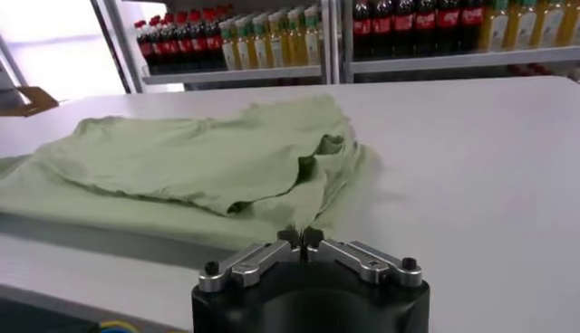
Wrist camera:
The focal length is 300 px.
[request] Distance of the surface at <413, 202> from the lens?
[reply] 0.31m.
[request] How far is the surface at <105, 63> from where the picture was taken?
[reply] 2.27m.
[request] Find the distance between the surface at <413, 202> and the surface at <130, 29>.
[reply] 2.37m.
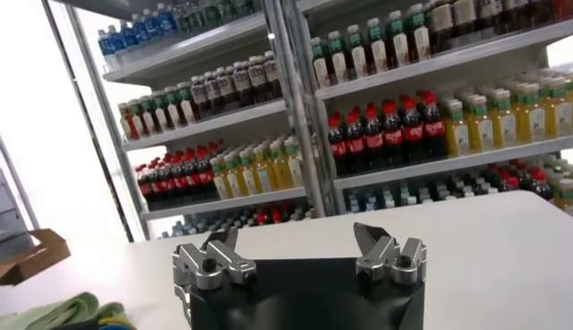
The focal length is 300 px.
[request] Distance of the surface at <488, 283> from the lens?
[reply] 0.36m.
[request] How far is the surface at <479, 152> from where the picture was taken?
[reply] 1.04m.
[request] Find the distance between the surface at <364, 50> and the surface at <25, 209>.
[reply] 3.20m.
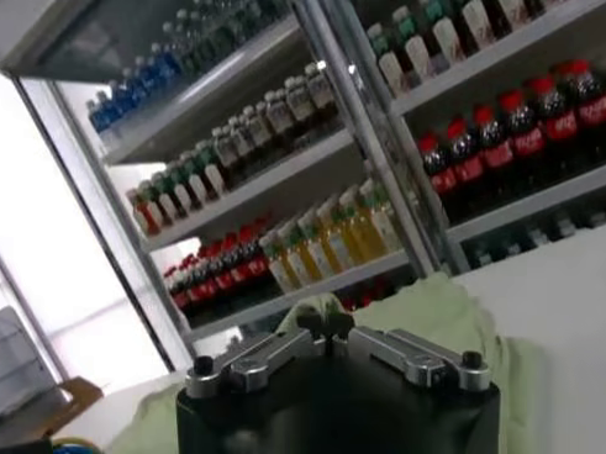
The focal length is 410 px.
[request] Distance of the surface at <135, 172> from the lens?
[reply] 2.23m.
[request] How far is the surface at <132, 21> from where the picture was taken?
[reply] 1.49m.
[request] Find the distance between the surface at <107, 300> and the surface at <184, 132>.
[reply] 1.49m.
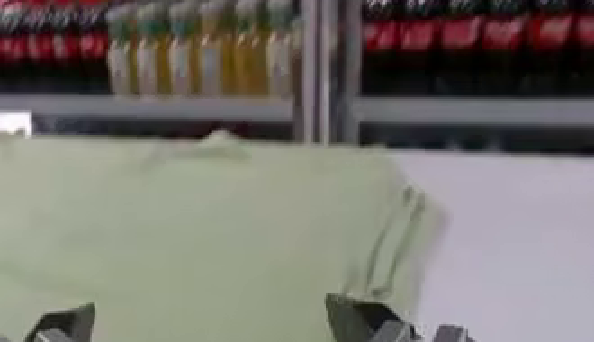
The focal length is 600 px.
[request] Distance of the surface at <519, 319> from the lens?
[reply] 0.31m.
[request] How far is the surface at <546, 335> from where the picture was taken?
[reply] 0.30m.
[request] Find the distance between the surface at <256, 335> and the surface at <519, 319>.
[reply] 0.13m.
